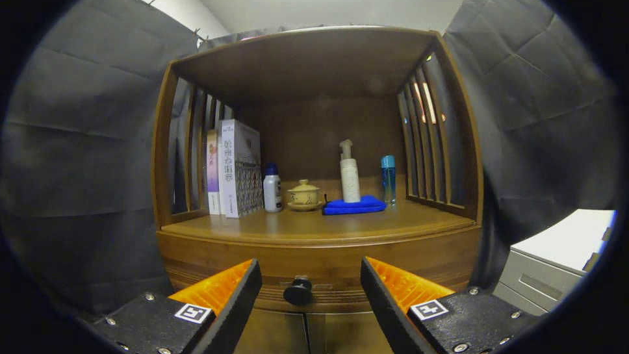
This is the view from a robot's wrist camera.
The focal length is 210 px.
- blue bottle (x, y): (x=388, y=178)
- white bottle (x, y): (x=272, y=189)
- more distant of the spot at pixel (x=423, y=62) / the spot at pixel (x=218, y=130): the spot at pixel (x=218, y=130)
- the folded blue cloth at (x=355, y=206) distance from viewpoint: 17.6 in
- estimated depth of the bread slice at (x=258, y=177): no bread slice in view
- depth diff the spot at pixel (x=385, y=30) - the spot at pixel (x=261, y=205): -11.7 in
